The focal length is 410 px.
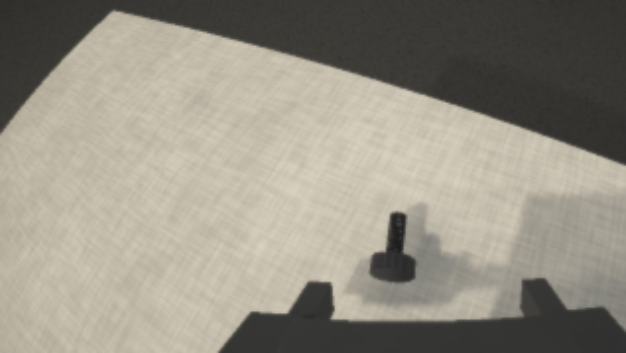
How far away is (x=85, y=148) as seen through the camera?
0.261m

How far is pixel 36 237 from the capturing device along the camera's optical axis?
231 millimetres

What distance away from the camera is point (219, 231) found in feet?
0.674

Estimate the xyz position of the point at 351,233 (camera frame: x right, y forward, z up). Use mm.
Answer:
(17, 191, -26)

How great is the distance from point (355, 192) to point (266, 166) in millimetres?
51

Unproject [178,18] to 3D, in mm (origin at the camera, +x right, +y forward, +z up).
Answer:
(-541, 1457, 573)

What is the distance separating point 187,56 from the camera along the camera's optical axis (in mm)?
288

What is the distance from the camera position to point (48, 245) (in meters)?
0.225

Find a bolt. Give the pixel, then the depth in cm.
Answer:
[394,261], 15.9 cm

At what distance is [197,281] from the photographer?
19.4 cm

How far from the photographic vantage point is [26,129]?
0.959ft

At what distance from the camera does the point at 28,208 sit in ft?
0.806
